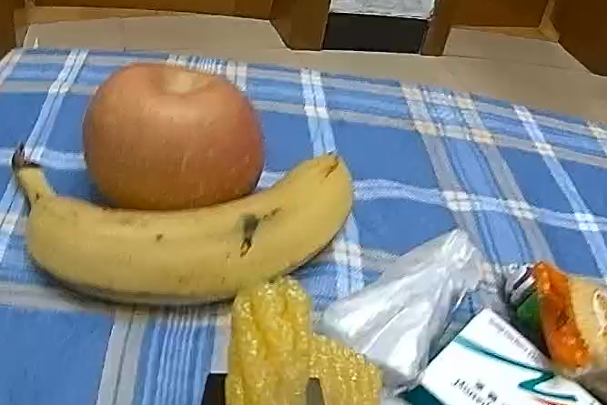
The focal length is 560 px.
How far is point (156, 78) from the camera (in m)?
0.21
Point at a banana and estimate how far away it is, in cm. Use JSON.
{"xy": [127, 257], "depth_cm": 19.0}
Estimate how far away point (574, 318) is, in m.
0.18
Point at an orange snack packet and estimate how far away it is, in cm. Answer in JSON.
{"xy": [597, 339], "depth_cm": 17.8}
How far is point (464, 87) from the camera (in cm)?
161.1
